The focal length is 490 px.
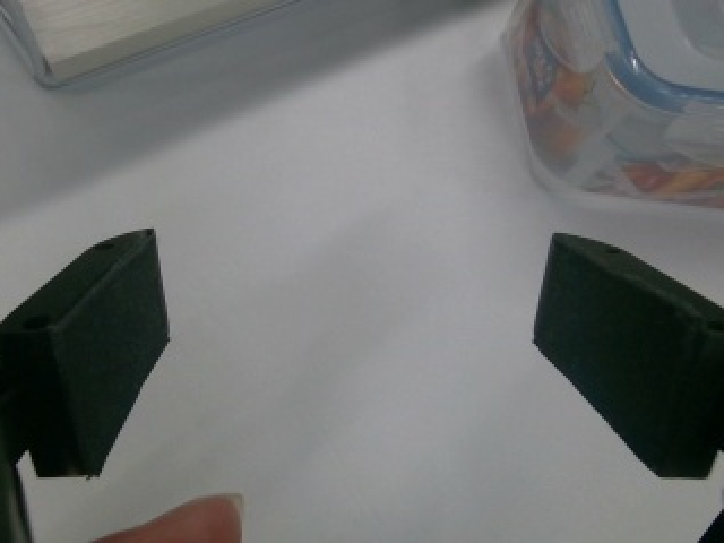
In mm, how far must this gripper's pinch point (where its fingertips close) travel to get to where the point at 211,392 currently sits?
81

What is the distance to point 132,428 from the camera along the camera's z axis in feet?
0.485

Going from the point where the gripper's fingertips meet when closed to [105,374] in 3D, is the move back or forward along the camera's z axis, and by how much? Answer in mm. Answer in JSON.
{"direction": "back", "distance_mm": 30}

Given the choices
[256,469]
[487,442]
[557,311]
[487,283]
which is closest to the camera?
[557,311]

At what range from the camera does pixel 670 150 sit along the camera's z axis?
0.641 ft

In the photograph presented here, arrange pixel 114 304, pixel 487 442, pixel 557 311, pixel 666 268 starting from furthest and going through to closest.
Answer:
1. pixel 666 268
2. pixel 487 442
3. pixel 557 311
4. pixel 114 304

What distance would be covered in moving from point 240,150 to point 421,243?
0.277ft

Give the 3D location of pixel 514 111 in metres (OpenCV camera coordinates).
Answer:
(0.075, -0.079, 0.250)

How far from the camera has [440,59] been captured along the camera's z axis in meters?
0.254

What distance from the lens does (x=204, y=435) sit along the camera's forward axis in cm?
15.2

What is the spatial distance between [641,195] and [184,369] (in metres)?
0.211

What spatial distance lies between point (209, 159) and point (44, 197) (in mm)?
63

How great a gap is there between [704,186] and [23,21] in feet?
0.965

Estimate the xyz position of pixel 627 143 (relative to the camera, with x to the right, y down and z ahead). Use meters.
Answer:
(0.101, -0.049, 0.196)

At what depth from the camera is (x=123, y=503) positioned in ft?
0.455

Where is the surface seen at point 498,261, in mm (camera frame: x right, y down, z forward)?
(56, -4, 209)

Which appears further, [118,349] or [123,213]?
[123,213]

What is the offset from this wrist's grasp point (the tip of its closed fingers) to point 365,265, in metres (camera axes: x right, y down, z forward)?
(0.006, 0.002, 0.085)

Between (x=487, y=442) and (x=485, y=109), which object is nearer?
(x=487, y=442)

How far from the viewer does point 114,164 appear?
185 millimetres

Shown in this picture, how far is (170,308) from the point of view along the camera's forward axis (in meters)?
0.167

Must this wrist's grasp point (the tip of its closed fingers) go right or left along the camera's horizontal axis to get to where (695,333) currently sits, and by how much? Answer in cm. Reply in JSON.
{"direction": "right", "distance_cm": 5.3}

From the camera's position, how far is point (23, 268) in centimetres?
16.0

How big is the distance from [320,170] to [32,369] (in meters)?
0.155

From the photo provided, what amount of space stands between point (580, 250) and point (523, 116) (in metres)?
0.164

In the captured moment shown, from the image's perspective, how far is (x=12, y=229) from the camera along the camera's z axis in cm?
16.5

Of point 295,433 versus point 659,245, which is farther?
point 659,245
